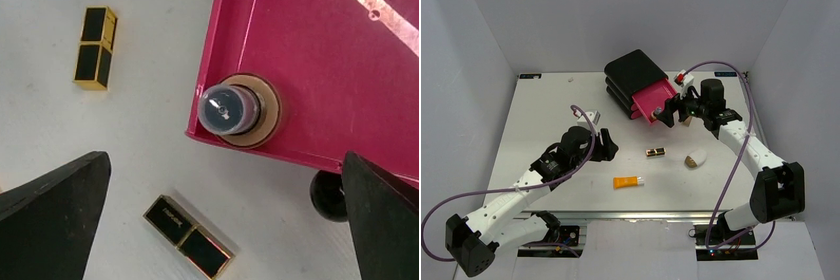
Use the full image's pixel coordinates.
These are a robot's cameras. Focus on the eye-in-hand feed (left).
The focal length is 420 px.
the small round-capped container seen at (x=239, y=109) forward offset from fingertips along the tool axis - 1.9 centimetres.
